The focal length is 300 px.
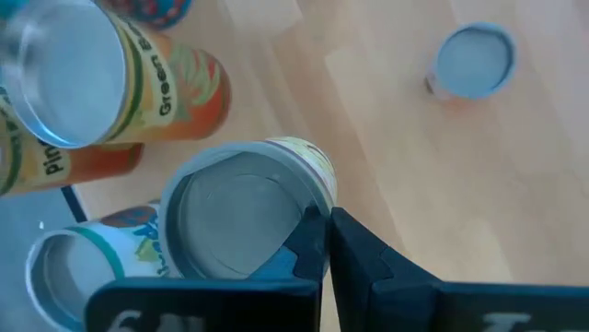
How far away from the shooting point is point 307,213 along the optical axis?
0.098 meters

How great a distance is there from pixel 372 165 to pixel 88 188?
0.432 m

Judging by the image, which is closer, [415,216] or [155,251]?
[155,251]

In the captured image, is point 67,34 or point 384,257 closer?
point 384,257

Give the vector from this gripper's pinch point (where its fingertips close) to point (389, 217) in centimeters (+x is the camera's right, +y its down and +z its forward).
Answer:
(9.9, 3.8, 24.1)

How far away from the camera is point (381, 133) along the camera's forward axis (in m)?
0.341

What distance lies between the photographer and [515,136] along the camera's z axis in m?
0.308

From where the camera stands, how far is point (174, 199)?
0.110 meters

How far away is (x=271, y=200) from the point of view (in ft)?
0.371

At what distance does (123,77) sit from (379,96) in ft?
0.889

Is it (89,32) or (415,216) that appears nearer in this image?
(89,32)

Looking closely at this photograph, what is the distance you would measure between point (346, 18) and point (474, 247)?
0.294m

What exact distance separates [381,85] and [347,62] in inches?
1.85

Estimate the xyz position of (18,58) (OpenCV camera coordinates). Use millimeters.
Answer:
(-130, -51, 137)

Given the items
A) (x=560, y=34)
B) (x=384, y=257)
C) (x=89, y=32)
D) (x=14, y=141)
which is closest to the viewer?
(x=384, y=257)

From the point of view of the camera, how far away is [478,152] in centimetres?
31.9

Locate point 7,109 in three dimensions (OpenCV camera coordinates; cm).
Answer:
(-15.3, -3.1, 15.6)

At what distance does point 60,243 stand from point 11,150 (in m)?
0.058

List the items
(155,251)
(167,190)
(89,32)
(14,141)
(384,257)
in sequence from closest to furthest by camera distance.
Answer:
(384,257)
(167,190)
(89,32)
(14,141)
(155,251)

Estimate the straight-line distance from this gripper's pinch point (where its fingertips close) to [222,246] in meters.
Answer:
0.043

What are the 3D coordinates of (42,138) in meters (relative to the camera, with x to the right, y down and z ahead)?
(-0.120, -0.014, 0.139)

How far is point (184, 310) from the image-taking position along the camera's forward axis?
0.036 metres

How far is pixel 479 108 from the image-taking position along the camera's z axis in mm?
313

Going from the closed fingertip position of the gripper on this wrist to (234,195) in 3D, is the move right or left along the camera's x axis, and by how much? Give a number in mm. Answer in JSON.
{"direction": "left", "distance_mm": 34}

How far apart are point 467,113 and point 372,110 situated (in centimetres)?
10.0

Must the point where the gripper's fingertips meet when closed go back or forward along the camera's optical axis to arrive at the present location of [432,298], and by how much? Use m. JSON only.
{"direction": "back", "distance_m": 0.072}

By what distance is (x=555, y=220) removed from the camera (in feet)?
1.012
